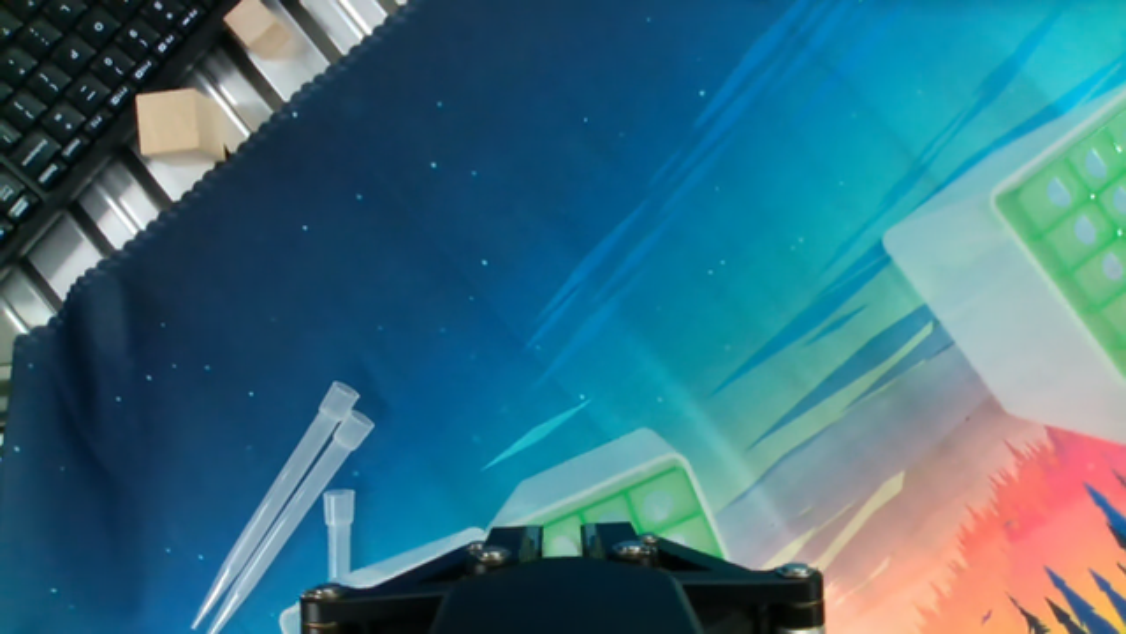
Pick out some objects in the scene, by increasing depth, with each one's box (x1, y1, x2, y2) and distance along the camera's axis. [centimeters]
wooden block: [135, 88, 229, 162], 39.6 cm
black keyboard: [0, 0, 238, 266], 40.3 cm

